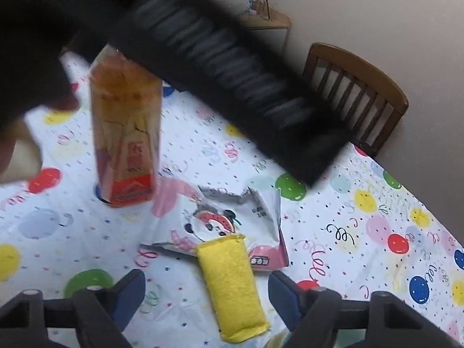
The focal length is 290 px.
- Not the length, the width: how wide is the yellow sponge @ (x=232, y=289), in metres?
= 0.040
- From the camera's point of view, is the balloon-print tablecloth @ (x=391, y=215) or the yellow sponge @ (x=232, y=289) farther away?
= balloon-print tablecloth
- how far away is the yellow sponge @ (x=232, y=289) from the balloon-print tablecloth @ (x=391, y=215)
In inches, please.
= 11.5
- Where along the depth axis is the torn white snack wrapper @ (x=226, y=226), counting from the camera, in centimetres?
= 27.5
